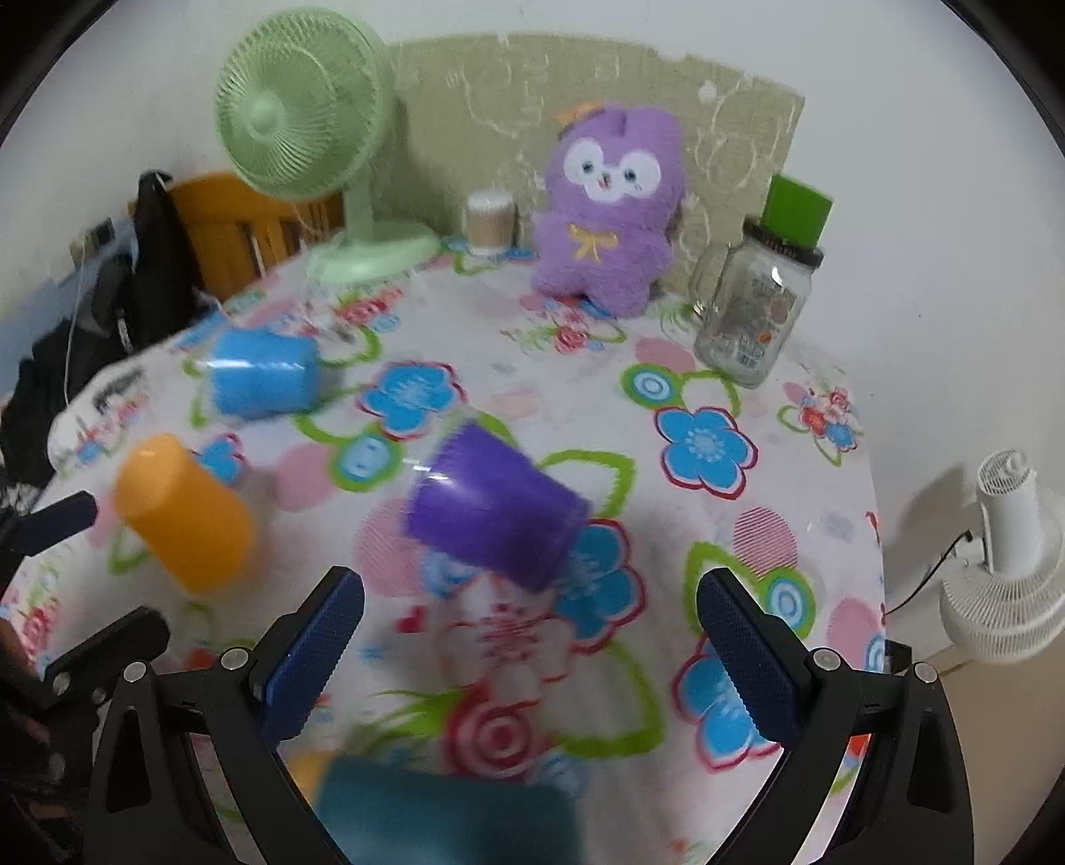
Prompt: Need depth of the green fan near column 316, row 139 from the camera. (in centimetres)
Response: 24.1

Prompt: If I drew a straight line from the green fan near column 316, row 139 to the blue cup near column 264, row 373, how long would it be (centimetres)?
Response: 22.4

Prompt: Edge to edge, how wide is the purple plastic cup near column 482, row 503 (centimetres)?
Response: 7.1

